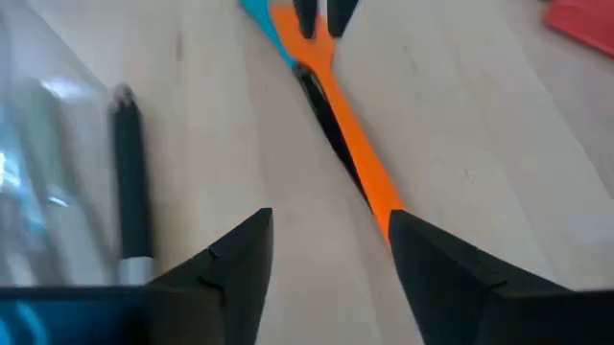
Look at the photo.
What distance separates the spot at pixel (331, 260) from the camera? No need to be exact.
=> Roughly 17 cm.
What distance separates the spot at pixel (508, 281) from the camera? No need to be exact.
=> Roughly 6 cm.
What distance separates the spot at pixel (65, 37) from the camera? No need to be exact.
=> Roughly 27 cm.
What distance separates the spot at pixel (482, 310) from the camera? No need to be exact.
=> Roughly 6 cm.
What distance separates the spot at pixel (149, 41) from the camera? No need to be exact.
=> Roughly 25 cm.
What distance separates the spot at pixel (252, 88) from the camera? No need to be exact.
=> Roughly 22 cm.
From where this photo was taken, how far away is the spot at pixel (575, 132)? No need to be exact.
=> 19 cm or so.
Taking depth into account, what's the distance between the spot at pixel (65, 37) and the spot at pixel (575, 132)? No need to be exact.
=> I'd say 39 cm.
